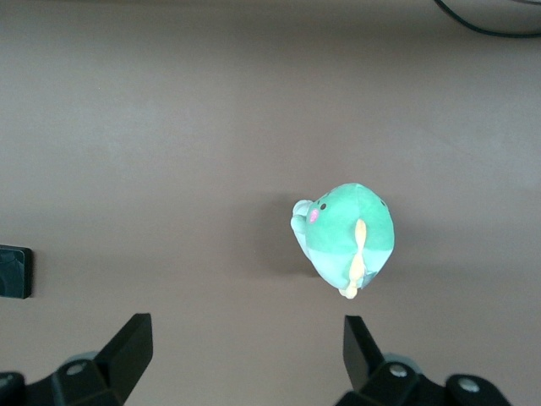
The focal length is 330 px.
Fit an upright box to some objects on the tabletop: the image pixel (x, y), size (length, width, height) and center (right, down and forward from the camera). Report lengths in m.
teal plush toy: [347, 233], [0.107, 0.100, 0.184], [0.088, 0.029, 0.438] m

